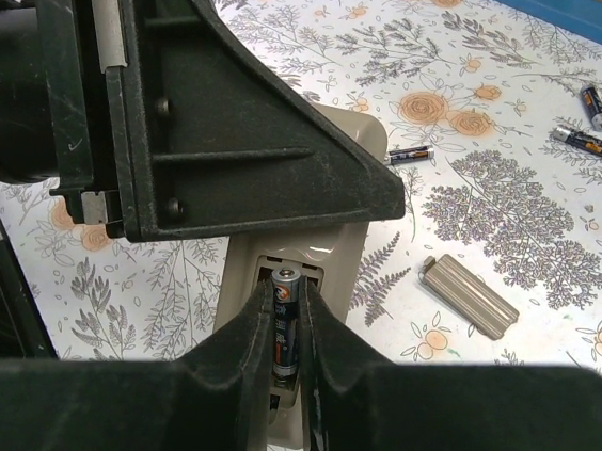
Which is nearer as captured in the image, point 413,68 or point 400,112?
point 400,112

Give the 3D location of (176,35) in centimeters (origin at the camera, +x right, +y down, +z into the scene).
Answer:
(-3.6, -5.5, 12.2)

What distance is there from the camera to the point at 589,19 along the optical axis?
0.37 m

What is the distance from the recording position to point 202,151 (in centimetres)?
12.8

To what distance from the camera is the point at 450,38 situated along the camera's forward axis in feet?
1.31

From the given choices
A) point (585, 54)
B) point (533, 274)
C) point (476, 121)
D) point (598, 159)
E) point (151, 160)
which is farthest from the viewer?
point (585, 54)

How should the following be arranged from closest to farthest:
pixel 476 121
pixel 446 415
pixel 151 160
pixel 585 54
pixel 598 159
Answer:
pixel 446 415, pixel 151 160, pixel 598 159, pixel 476 121, pixel 585 54

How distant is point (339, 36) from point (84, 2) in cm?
34.4

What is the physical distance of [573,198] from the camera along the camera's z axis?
290 mm

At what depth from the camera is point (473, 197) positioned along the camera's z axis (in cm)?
30.0

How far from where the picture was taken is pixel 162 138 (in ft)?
0.40

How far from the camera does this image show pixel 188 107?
12.6 centimetres

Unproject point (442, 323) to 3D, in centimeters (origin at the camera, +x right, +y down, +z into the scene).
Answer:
(8.6, 6.0, 25.4)

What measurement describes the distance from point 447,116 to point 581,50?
138 millimetres

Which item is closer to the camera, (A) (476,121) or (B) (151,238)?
(B) (151,238)

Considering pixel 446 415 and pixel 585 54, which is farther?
pixel 585 54

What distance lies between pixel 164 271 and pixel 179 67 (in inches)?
7.89

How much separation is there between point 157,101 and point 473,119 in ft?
0.94

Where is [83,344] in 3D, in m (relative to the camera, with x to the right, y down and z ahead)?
(-0.146, 0.080, 0.274)

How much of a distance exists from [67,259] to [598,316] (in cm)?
36.0

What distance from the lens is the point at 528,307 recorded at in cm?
25.3

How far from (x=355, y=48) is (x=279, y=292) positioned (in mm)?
337

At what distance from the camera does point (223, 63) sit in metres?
0.13
